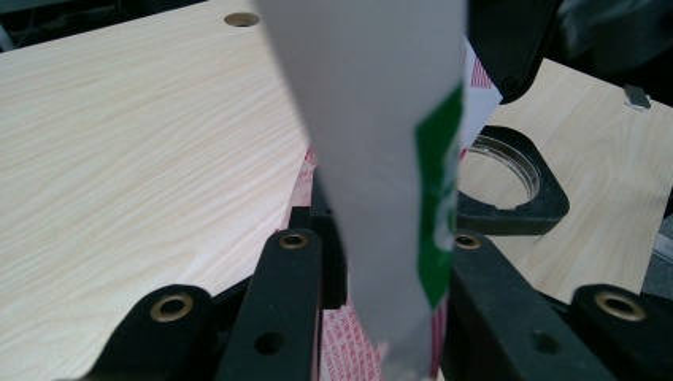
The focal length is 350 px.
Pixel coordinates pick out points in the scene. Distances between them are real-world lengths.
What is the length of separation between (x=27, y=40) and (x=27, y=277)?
1778mm

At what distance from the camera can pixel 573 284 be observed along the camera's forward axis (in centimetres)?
24.0

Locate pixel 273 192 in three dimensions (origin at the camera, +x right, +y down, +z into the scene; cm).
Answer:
(-5.0, 0.2, 27.3)

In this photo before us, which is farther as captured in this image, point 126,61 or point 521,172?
point 126,61

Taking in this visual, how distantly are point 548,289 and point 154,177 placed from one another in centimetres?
30.4

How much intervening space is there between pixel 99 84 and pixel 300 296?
0.395 metres

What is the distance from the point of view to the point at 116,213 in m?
0.248

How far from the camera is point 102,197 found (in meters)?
0.256

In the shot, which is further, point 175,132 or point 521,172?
point 175,132

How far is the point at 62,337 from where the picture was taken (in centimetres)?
19.1

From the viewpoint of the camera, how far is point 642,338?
5.0cm

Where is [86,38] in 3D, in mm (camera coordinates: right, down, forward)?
(-301, -183, 411)

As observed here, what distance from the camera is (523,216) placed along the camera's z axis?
16.9 cm

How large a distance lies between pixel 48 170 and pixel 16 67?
180 millimetres

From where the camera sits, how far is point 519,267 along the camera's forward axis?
0.246 meters

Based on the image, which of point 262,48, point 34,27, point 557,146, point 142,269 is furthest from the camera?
point 34,27

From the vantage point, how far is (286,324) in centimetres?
5.4
